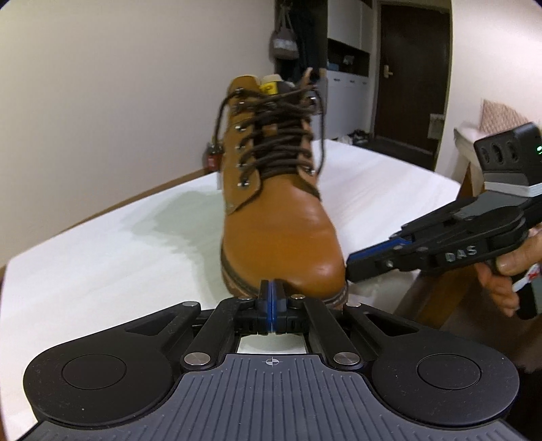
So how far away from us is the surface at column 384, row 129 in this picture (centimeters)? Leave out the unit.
333.2
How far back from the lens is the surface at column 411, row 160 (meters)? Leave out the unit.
2.708
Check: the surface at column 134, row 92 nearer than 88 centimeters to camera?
No
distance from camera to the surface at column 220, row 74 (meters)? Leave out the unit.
1.817
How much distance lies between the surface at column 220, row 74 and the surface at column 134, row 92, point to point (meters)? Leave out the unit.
0.751
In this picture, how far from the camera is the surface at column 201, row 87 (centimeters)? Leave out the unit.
175.3
